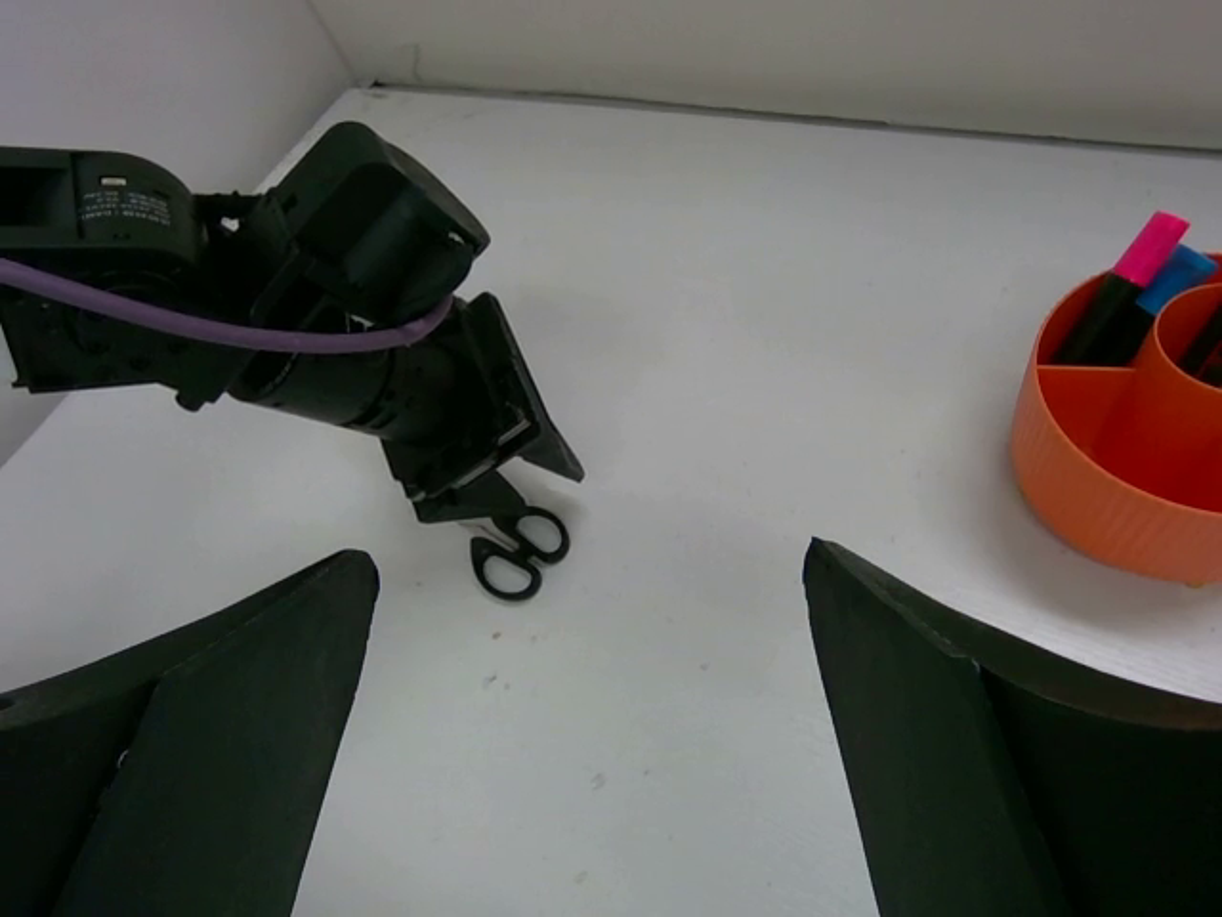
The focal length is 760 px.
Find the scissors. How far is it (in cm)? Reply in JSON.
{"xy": [503, 543], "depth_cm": 49.2}
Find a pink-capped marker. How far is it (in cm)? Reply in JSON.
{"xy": [1089, 344], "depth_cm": 36.8}
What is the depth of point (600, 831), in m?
0.390
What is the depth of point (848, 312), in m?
0.522
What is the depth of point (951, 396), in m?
0.469
